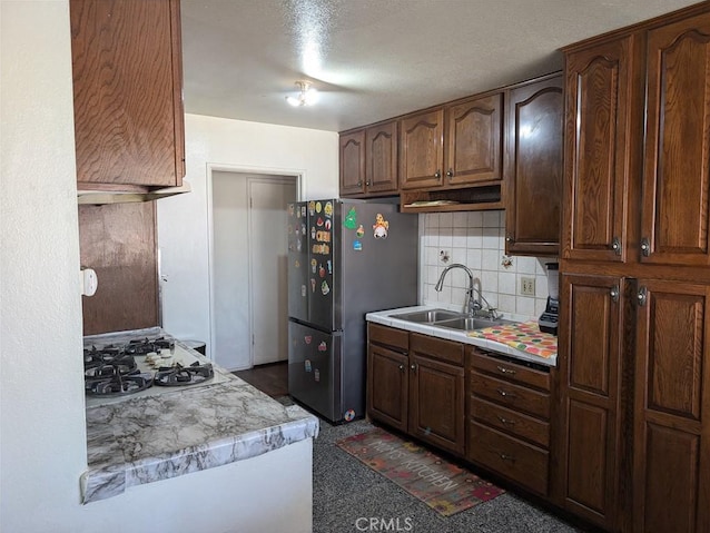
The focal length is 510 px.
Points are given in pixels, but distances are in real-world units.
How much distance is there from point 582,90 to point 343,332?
2.05 metres

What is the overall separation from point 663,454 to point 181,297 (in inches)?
117

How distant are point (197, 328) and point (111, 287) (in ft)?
3.30

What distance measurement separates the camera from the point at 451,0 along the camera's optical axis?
1768 millimetres

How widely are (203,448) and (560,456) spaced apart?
5.79 feet

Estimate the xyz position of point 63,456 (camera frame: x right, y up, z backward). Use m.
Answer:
(-0.56, -0.36, -0.97)

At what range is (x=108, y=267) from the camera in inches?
108

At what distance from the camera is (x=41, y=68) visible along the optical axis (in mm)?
897

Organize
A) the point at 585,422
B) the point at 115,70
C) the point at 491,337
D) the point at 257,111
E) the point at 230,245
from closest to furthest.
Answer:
the point at 115,70 → the point at 585,422 → the point at 491,337 → the point at 257,111 → the point at 230,245

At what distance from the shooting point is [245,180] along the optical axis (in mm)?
4863

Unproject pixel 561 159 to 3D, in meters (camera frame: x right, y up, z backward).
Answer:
(0.96, 0.50, -2.37)

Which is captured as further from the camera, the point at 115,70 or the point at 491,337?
the point at 491,337

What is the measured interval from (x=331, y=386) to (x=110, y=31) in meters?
2.74

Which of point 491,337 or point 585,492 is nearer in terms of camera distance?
point 585,492

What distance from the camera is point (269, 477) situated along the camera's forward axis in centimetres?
131

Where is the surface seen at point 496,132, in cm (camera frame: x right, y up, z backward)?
(79, 74, -283)

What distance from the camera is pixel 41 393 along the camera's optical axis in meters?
0.93

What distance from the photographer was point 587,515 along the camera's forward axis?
2.20m

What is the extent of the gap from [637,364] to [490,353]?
2.52 ft

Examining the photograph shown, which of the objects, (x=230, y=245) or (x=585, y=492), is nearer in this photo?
(x=585, y=492)

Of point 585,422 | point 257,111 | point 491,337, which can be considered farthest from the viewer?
point 257,111

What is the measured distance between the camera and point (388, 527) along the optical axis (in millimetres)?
2314

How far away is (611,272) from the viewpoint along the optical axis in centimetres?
208
